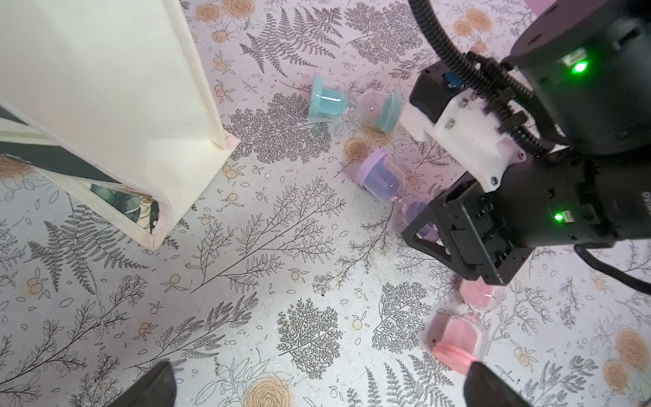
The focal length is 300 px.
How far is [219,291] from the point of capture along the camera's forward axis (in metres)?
0.26

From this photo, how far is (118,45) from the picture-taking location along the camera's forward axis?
0.16 m

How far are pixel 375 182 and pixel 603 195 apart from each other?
17.5 centimetres

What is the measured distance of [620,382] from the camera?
299 mm

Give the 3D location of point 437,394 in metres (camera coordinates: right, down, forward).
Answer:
(0.101, 0.161, 0.264)

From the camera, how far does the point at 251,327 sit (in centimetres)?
25.7

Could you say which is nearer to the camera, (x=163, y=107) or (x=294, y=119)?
(x=163, y=107)

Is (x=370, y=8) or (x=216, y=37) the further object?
(x=370, y=8)

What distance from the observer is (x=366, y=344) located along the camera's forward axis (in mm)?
268

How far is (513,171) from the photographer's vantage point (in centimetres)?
19.1

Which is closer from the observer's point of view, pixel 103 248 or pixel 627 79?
pixel 627 79

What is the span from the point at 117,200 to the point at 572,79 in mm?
329

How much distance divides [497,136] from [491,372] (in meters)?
0.15

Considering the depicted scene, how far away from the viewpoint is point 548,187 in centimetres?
17.0

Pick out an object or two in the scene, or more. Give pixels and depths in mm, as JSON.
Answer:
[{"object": "pink hourglass", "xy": [467, 329], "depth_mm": 263}, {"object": "teal hourglass", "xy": [326, 98], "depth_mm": 315}]

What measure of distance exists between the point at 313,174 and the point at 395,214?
0.10 meters

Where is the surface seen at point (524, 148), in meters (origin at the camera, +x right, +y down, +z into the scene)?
(0.126, -0.032, 0.187)

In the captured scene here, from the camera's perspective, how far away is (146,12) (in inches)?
6.22
